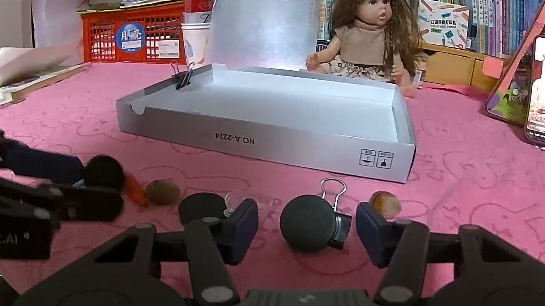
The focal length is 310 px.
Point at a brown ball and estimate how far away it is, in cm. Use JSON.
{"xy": [161, 192], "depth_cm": 19.5}
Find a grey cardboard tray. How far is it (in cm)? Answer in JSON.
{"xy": [296, 118], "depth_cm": 36.9}
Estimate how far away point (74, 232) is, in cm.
15.5
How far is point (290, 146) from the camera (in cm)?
25.8
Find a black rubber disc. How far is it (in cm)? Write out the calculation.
Pixel: (307, 222)
Edges: (307, 194), (307, 252)
Span in the image = 252 - 194 = 58 px
Real span ≈ 3.4 cm
Depth = focal length * real span / span in the image = 310 * 3.4 / 58 = 18.2 cm
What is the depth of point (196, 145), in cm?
27.9
